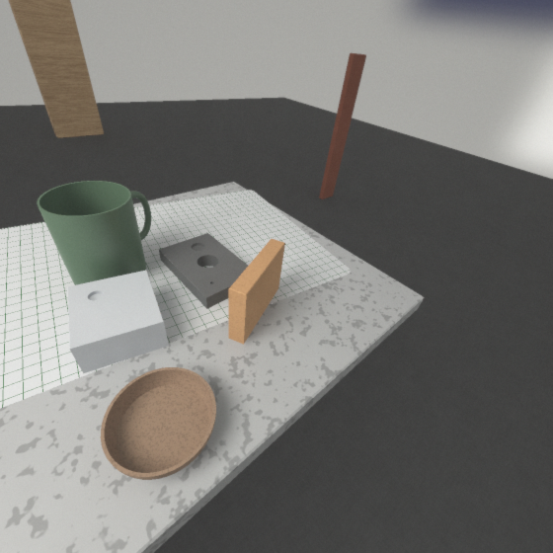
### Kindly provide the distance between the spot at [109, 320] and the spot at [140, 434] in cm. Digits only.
12.0

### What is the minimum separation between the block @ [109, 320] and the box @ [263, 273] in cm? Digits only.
7.0

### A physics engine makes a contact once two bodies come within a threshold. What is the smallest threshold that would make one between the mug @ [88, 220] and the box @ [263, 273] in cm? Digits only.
16.4

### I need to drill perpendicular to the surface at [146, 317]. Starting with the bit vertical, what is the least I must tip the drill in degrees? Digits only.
0

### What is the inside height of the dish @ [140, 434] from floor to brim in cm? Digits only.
2.0

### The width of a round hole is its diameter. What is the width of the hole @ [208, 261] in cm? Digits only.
3.2

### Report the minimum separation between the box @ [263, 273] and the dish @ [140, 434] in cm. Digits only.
6.9

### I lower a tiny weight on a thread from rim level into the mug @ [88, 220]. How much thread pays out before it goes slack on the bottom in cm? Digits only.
11.2

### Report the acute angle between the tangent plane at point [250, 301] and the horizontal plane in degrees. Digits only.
90

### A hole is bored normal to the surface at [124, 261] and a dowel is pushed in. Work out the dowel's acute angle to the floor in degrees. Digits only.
1

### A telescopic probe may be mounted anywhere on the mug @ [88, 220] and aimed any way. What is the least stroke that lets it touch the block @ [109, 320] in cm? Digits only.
2.1

